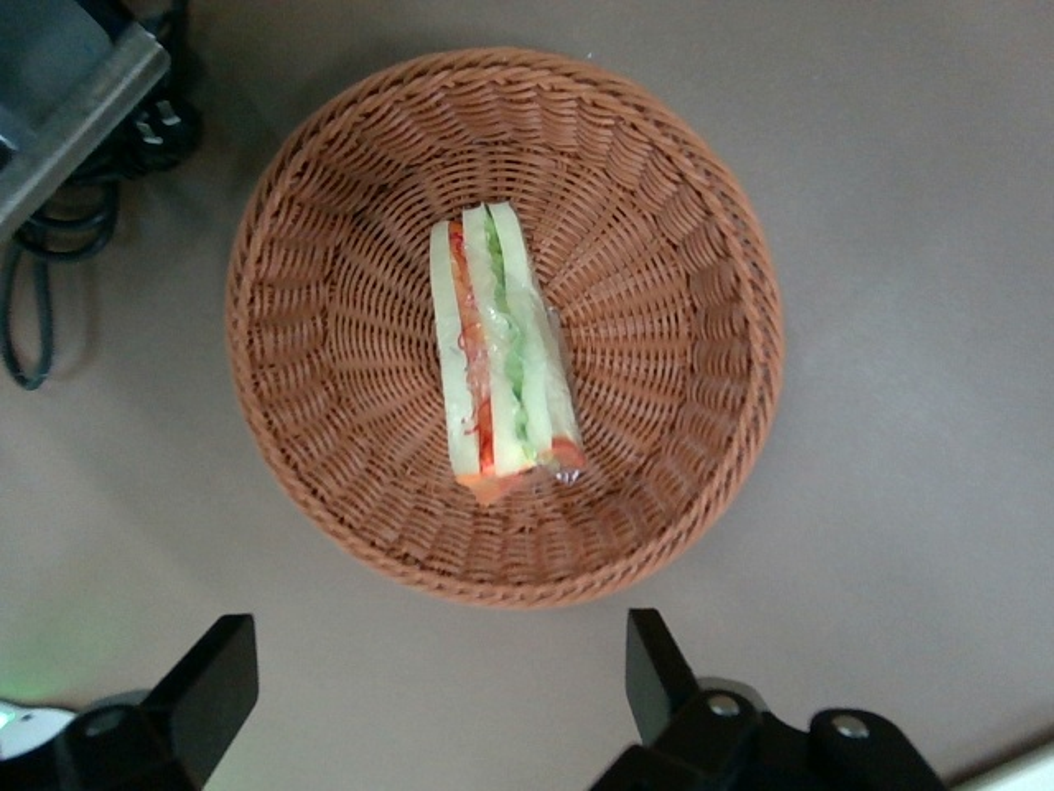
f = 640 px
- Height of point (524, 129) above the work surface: 2cm.
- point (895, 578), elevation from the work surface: 0cm.
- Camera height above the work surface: 37cm.
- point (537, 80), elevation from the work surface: 5cm.
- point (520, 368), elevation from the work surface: 10cm.
